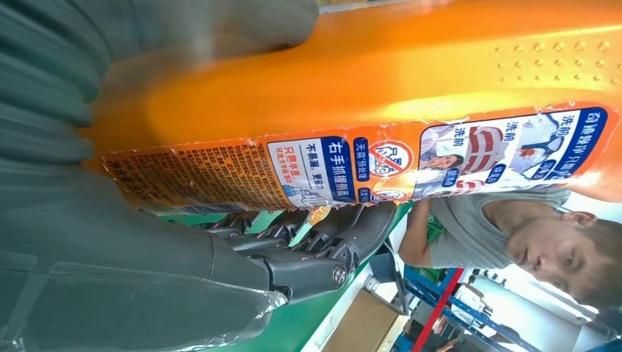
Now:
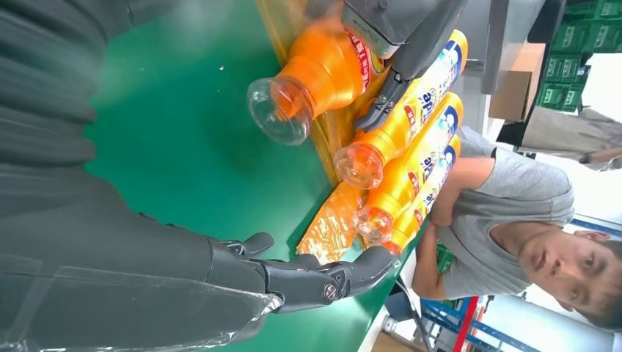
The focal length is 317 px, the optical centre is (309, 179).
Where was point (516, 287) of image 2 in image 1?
[499, 263]
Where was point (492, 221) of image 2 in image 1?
[487, 196]
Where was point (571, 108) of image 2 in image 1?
hidden
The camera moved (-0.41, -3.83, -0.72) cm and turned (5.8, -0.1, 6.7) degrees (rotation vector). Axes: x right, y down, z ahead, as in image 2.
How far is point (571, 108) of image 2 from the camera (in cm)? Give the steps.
Same point in image 1: hidden, so can't triangulate
Depth ≈ 290.1 cm
